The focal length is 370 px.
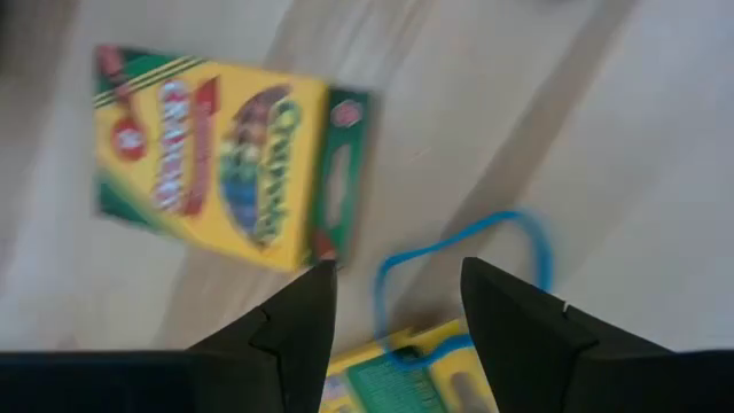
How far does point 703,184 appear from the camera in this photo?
112mm

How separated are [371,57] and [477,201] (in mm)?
62

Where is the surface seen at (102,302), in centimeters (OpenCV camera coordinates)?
(-13.2, 4.6, 18.2)

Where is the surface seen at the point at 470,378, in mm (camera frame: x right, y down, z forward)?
(36, 60, 132)

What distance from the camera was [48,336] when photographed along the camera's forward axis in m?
0.196

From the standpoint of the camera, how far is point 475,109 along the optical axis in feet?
0.407

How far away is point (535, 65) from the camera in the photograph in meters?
0.117

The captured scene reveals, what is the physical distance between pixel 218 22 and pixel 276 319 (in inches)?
4.90

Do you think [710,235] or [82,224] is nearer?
[710,235]

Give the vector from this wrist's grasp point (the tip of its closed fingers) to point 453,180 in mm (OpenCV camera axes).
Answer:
(19, -29, 21)

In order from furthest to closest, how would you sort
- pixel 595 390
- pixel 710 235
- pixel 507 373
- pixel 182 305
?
pixel 182 305 → pixel 710 235 → pixel 507 373 → pixel 595 390

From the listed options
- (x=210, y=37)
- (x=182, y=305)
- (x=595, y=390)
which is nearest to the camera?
(x=595, y=390)

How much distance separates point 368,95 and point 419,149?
1.03 inches

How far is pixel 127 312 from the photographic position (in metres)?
0.179

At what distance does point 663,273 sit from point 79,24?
0.243 metres

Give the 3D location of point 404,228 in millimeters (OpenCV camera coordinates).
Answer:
(13, 7, 138)

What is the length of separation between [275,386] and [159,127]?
125mm

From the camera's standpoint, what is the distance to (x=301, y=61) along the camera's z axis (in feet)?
0.445

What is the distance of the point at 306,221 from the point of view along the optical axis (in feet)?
0.454

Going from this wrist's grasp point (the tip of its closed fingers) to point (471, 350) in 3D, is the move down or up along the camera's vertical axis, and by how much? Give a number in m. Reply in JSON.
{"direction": "down", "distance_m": 0.031}

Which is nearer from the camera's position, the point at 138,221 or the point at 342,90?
the point at 342,90

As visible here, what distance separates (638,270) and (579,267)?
0.058 ft

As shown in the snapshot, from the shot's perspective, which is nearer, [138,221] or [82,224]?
[138,221]

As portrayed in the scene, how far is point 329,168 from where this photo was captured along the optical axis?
13.7cm

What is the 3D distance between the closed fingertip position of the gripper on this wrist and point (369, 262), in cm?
3.5

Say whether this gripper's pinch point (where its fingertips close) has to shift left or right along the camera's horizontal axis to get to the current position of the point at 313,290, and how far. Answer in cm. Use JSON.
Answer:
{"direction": "left", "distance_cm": 2.2}

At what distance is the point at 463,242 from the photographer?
0.437 ft
